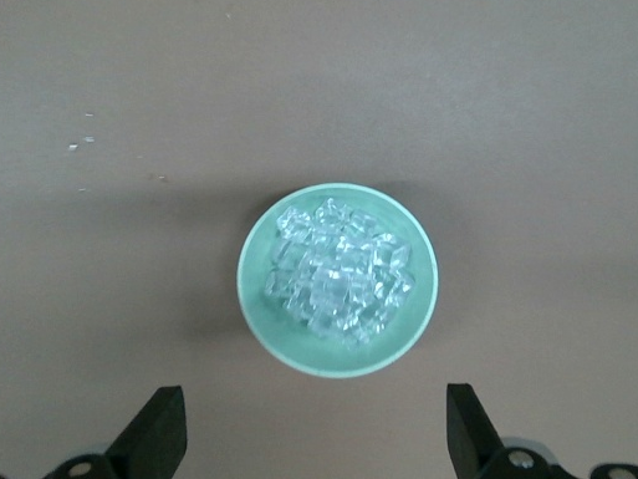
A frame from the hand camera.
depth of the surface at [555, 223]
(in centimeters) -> About 35.8 cm.
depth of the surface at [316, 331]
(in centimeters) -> About 35.7 cm.
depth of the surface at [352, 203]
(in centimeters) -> About 34.1 cm.
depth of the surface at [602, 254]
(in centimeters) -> About 36.1 cm.
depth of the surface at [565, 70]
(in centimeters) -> About 33.6 cm.
